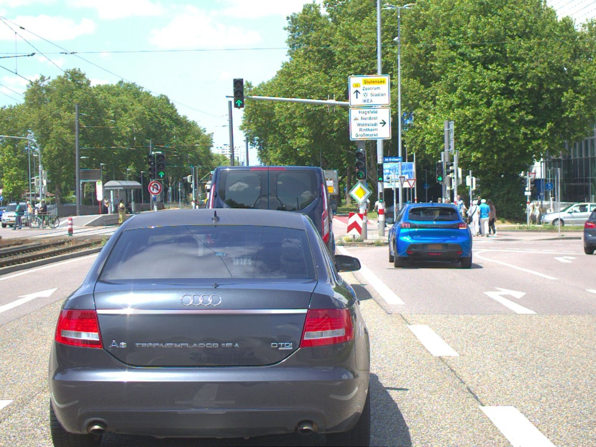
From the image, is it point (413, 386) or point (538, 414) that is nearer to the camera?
point (538, 414)

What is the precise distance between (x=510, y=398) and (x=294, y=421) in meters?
3.55

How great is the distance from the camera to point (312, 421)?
6587mm

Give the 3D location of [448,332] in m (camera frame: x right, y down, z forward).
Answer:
(1.70, 1.23, 14.42)

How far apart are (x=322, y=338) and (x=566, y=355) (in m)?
6.32

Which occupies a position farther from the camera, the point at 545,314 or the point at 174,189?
the point at 174,189

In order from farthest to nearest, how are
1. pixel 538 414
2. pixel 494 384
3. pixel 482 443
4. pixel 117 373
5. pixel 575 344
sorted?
pixel 575 344
pixel 494 384
pixel 538 414
pixel 482 443
pixel 117 373

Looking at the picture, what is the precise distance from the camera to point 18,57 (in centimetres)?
3419

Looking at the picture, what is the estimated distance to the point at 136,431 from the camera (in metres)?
6.53

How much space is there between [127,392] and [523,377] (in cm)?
518

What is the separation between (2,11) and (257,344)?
29316mm

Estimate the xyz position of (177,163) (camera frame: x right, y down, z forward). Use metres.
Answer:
(-5.13, -2.53, 54.41)

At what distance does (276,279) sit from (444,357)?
431 cm

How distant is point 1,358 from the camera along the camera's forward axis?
39.8 feet

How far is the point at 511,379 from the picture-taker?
35.3 feet

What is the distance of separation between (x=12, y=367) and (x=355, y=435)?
5.39 m

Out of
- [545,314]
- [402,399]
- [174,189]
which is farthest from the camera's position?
[174,189]

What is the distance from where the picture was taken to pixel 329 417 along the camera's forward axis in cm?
658

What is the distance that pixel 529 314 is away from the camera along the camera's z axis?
17.0 metres

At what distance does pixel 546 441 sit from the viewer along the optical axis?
7.95 m

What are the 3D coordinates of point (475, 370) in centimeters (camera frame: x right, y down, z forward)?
(156, 128, 1125)

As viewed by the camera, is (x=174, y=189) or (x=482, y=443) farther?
(x=174, y=189)

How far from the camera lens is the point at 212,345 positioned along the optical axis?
6684 millimetres
